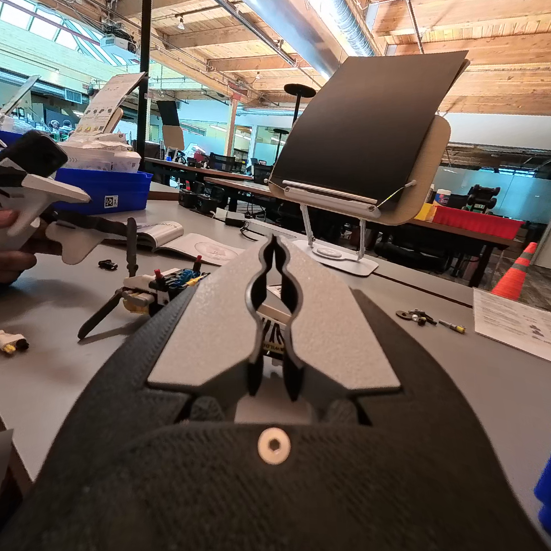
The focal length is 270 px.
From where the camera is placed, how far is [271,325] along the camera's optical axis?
0.23m

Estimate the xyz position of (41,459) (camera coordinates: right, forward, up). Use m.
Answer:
(-0.125, 0.151, -0.098)

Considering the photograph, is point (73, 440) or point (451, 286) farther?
point (451, 286)

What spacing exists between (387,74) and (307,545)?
798mm

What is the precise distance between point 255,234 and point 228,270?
65.9cm

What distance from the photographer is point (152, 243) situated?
0.46 metres

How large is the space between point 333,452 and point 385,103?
68.4 centimetres

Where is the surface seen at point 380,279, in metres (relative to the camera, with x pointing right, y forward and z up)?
(0.222, 0.568, -0.006)

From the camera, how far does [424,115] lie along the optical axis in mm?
506

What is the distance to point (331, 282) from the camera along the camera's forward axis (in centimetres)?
9.8

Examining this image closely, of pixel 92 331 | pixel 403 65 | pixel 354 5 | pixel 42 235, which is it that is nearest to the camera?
pixel 92 331

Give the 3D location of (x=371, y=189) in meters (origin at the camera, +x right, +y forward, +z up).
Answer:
(0.185, 0.511, 0.168)

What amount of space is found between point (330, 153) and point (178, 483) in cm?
61.6

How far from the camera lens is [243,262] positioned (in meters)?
0.11

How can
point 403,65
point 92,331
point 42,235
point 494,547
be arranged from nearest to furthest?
point 494,547 → point 92,331 → point 42,235 → point 403,65

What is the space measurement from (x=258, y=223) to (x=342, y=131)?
409mm

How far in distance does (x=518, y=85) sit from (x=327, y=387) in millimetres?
7257

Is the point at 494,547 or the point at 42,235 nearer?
the point at 494,547

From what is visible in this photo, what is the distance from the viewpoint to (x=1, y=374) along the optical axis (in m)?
0.19

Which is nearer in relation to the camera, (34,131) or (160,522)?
(160,522)

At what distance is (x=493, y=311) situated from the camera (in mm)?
502

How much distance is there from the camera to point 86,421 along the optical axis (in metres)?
0.06

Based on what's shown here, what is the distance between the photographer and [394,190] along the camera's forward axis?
1.612 feet
